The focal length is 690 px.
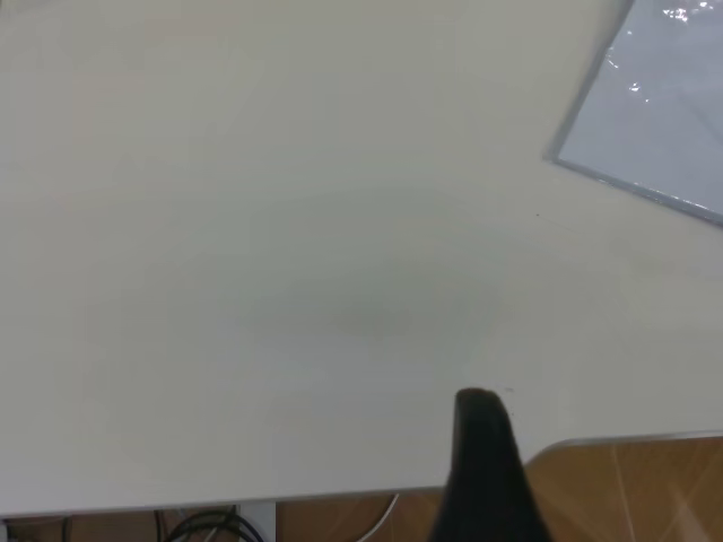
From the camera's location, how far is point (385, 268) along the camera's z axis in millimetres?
506

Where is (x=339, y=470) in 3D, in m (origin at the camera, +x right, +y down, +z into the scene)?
(-0.019, 0.122, 0.443)

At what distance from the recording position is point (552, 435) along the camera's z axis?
0.455 metres

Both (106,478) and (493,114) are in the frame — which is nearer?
(106,478)

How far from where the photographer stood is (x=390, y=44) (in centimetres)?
59.9

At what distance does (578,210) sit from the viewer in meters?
0.530

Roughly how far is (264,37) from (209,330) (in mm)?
272

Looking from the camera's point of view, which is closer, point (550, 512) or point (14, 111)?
point (14, 111)

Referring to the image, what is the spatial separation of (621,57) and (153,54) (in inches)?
15.52

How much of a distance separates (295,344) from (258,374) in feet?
0.105

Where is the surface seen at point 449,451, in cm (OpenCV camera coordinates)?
(5.1, 11.1, 44.8)

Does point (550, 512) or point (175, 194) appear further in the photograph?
point (550, 512)

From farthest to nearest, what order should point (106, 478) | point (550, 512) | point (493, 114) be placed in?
point (550, 512), point (493, 114), point (106, 478)

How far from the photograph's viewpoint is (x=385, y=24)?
1.999 ft

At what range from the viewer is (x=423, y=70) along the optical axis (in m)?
0.587

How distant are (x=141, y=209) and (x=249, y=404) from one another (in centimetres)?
17.6

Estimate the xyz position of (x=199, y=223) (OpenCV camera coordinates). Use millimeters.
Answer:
(-127, -42, 519)

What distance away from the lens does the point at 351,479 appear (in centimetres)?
44.0

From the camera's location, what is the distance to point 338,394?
464 millimetres

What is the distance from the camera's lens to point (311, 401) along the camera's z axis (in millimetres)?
461

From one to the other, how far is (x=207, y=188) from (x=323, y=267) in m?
0.113

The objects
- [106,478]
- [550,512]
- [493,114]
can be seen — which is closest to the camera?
[106,478]

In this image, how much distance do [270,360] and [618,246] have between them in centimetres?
26.8
